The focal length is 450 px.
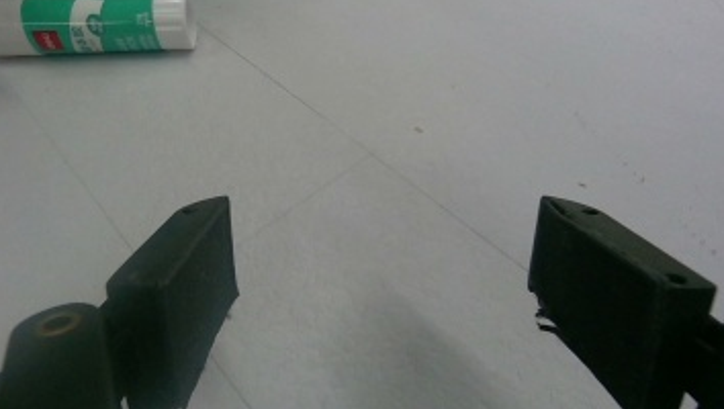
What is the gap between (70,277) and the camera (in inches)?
5.41

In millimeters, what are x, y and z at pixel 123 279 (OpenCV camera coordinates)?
(-36, 11, 65)

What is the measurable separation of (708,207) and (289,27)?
0.205 metres

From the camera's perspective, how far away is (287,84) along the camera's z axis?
0.204m

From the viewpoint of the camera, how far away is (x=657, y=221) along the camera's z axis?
171 mm

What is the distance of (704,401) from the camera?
6.8cm

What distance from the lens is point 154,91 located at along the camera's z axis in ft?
0.641

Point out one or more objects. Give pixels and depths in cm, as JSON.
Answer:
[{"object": "glue stick", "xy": [78, 23], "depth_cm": 19.1}]

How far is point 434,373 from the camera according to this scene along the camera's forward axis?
0.129 m

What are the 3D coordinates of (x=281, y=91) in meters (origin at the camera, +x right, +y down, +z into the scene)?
(-0.037, -0.052, 0.201)

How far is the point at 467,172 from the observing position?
17.8cm

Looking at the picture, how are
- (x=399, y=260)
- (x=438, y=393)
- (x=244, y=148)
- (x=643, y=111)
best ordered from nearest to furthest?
(x=438, y=393), (x=399, y=260), (x=244, y=148), (x=643, y=111)

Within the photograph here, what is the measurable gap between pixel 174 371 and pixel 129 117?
0.149 m

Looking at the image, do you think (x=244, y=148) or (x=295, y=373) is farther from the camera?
(x=244, y=148)

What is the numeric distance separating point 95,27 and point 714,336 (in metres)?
0.235

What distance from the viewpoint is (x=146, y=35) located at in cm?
19.9

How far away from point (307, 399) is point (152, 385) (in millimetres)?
62
